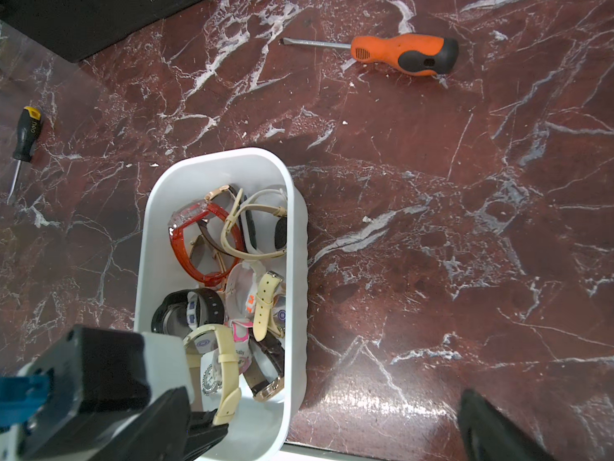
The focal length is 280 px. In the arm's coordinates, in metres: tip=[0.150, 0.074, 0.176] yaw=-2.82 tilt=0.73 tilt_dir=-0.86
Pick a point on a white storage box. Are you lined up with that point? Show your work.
White storage box: at (252, 169)
Going straight down, the gripper lands at: (380, 342)
Gap right in the image ≈ -0.108 m
Gap up in the image ≈ 0.149 m
Image right, in the arm's axes = (cos(yaw), sin(yaw)) = (cos(-2.82), sin(-2.82)) = (-0.949, -0.316)
Image up, in the arm's axes = (-sin(yaw), cos(yaw)) = (0.316, -0.949)
Move = gap right × image right + gap up × image up = -0.108 × (-0.949, -0.316) + 0.149 × (0.316, -0.949) = (0.150, -0.107) m
Target = tip + move = (0.150, 0.074) + (0.150, -0.107) = (0.300, -0.033) m
Length of the move = √(0.150² + (-0.107)²) = 0.184 m
Lined up (within 0.02 m)? 0.184 ≥ 0.02, so no
